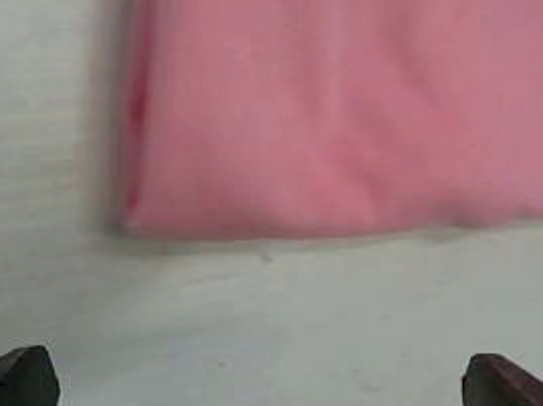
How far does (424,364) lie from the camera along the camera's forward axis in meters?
0.24

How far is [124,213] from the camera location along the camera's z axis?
169 millimetres

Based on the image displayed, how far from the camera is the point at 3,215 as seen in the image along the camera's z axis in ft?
0.53

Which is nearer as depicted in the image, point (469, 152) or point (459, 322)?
point (469, 152)

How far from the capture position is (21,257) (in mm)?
165

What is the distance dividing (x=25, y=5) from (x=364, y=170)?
83mm

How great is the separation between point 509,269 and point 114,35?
14.6 centimetres

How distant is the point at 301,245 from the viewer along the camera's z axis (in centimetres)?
20.4

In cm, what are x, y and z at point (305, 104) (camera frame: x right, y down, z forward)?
(0.8, -2.2, 17.8)

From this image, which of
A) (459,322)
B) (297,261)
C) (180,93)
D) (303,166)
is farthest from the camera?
(459,322)

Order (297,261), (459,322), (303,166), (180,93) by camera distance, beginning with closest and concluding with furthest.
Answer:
(180,93), (303,166), (297,261), (459,322)

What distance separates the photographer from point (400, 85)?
195 millimetres

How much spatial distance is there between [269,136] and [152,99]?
28 millimetres

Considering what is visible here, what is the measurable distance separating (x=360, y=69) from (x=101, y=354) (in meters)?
0.09

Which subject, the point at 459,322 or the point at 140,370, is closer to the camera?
the point at 140,370

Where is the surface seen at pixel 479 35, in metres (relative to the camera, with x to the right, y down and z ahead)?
(0.053, -0.043, 0.207)

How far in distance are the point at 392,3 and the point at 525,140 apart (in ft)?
0.20

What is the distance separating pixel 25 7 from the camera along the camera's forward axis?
0.516ft

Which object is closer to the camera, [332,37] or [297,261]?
[332,37]

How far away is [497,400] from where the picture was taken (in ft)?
0.41

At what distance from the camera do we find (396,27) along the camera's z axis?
19.1cm

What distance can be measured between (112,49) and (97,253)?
0.142 ft

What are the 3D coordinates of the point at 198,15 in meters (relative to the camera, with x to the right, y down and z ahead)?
(-0.014, -0.036, 0.158)
